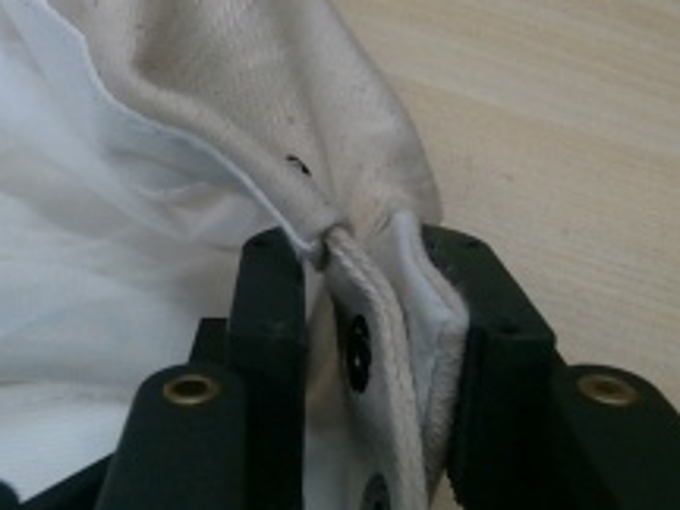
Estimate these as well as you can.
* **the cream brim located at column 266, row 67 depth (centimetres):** 11.3
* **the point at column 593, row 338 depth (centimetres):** 15.4
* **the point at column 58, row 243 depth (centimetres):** 14.2
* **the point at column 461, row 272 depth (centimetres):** 8.8
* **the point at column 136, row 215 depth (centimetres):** 14.6
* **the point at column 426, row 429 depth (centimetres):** 8.2
